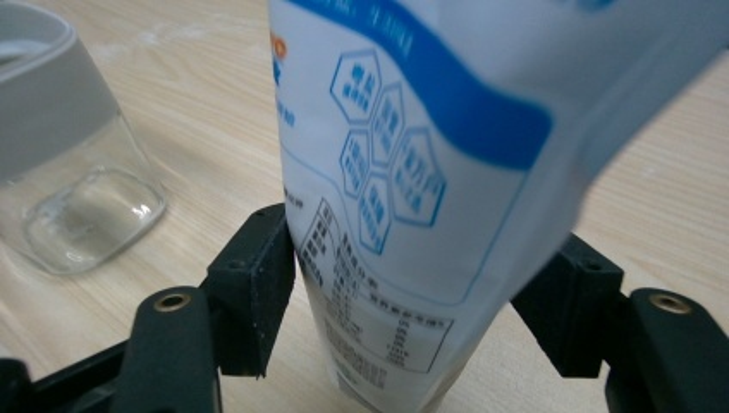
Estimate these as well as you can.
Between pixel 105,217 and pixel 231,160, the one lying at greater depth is pixel 231,160.
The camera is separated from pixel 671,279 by 19.8 centimetres.
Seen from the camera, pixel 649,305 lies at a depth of 6.4 centimetres.
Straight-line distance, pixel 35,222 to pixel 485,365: 25.1 centimetres.
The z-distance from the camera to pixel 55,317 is 17.8 centimetres.
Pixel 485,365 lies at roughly 16.9 centimetres from the camera.
